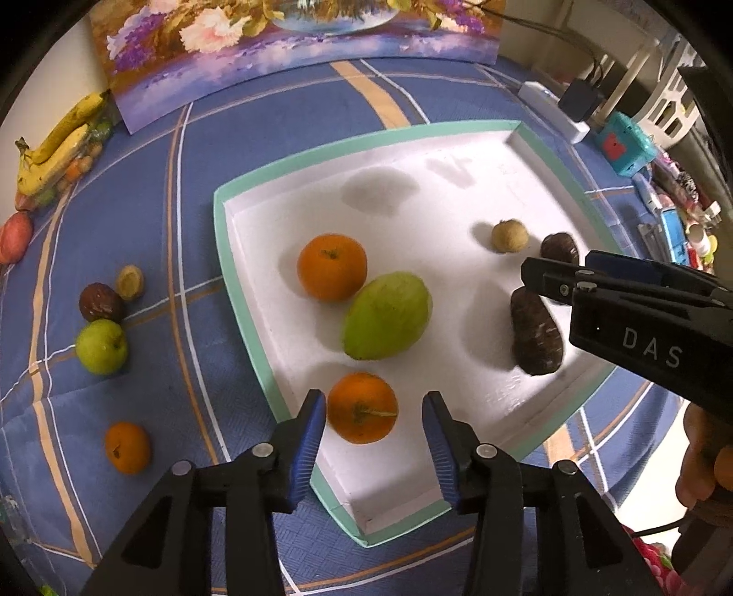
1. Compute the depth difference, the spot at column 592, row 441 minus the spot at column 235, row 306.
roughly 2.1 cm
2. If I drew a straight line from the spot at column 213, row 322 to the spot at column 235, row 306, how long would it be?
roughly 4.0 cm
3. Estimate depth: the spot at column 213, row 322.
roughly 15.9 cm
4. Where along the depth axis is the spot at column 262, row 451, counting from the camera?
roughly 7.4 cm
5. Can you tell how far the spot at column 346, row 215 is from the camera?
roughly 18.3 cm
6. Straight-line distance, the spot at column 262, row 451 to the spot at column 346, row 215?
roughly 15.7 cm
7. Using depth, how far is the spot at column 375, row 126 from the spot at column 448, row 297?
roughly 17.1 cm
